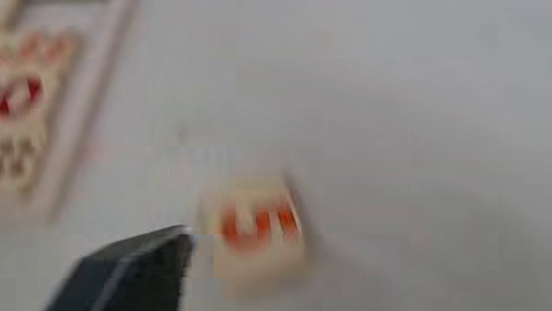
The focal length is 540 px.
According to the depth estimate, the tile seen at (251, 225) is 15.1 centimeters from the camera.
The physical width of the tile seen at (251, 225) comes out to 2.5 centimeters.
